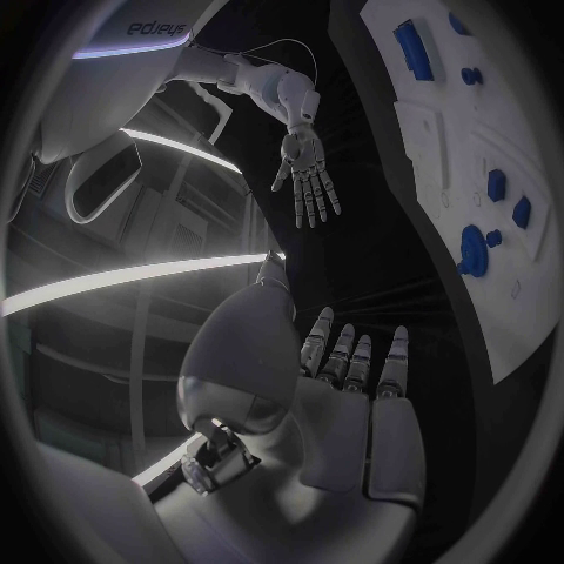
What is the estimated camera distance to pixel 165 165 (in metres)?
1.71

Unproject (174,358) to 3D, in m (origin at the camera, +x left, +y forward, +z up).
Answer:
(1.420, 1.668, -0.794)

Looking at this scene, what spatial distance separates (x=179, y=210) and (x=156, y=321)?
119.6 centimetres

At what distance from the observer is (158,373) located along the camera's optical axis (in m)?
1.46

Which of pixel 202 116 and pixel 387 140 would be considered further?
pixel 202 116

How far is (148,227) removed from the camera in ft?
5.14

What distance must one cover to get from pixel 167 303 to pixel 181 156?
5.970ft

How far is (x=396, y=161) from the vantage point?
0.36 meters

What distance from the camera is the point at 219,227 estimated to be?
231.1 centimetres

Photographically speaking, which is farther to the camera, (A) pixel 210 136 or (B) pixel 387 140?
(A) pixel 210 136

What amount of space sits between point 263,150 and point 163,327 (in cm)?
181.4

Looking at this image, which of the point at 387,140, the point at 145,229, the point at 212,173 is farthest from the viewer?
the point at 212,173

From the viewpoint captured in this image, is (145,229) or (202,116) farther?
(145,229)

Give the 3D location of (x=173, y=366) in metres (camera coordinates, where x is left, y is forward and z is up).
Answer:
(1.428, 1.635, -0.863)

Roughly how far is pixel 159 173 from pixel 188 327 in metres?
1.81

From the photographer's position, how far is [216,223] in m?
2.29

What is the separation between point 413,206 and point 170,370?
96.93 inches

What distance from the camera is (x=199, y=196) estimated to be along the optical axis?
2.10m

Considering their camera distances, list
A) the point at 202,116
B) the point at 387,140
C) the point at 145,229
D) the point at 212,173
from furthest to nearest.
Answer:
1. the point at 212,173
2. the point at 145,229
3. the point at 202,116
4. the point at 387,140

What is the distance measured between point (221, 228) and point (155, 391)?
2095 mm

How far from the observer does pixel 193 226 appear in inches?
77.21

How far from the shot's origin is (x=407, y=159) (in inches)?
11.13

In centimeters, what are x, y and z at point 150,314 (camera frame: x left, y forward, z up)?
(150.6, 140.1, -28.9)
